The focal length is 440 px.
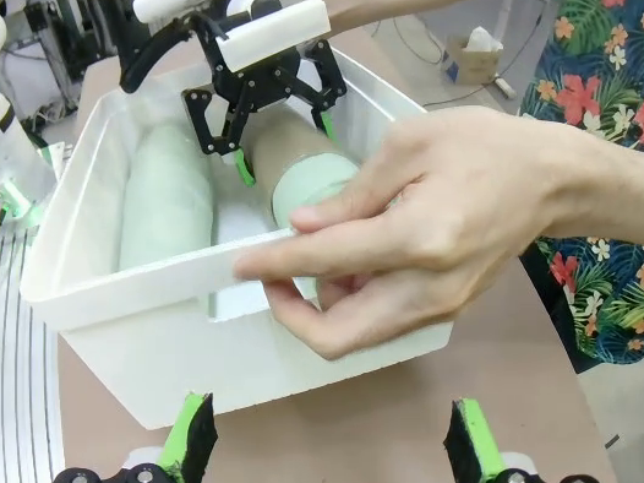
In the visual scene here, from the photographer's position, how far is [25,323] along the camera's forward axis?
2.084 ft

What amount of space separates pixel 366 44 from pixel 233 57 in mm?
682

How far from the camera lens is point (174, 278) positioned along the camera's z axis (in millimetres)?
203

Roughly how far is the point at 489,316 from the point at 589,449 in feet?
0.675

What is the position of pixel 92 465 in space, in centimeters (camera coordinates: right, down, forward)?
(-25.0, 24.2, 39.2)

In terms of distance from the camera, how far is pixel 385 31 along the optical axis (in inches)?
105.81

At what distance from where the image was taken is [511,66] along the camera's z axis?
2.519 meters

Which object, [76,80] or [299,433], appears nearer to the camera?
[299,433]

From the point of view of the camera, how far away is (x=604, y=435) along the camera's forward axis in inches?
48.62

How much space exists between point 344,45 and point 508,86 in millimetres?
1883

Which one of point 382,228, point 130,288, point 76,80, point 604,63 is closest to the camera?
point 382,228

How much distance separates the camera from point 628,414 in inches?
50.24

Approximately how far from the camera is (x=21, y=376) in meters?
0.580

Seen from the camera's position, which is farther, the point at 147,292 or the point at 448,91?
the point at 448,91

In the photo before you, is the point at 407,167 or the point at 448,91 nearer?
the point at 407,167

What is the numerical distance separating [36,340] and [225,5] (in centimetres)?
62.5

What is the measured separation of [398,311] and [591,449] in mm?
418

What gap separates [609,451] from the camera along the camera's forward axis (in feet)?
3.932

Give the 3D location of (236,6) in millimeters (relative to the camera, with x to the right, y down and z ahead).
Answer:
(-55, -159, 265)

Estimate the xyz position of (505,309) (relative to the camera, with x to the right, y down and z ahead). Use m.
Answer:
(0.226, 0.081, 0.507)

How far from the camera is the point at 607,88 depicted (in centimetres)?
36.7

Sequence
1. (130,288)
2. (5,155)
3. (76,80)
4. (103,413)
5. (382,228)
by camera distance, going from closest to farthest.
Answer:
(382,228) → (130,288) → (103,413) → (5,155) → (76,80)

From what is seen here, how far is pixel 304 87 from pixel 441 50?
8.343 ft
